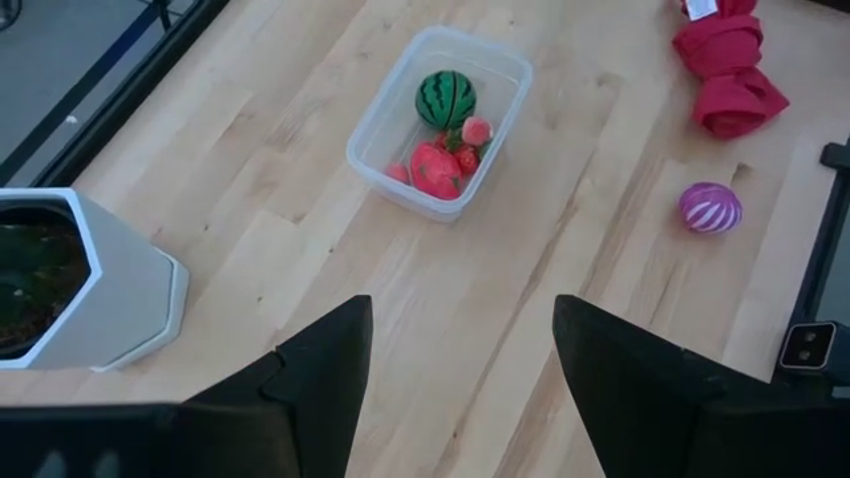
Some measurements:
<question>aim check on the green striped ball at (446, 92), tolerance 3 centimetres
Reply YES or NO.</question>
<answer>NO</answer>
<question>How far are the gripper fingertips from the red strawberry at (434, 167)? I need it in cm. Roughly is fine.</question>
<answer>31 centimetres</answer>
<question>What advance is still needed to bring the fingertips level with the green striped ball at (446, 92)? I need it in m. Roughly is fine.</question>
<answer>0.35 metres</answer>
